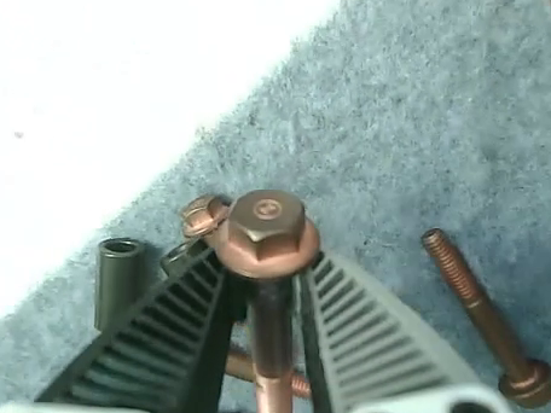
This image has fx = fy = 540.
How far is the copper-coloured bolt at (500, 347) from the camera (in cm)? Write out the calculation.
True size ≈ 6.2 cm
Edge pixels: (437, 266), (545, 404)
Size in the image = √((545 - 437)² + (404 - 266)²) = 175 px
Depth = focal length × true size / size in the image = 540 × 6.2 / 175 = 19.1 cm
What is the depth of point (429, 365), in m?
0.084
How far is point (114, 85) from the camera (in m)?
0.204
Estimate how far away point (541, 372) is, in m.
0.201
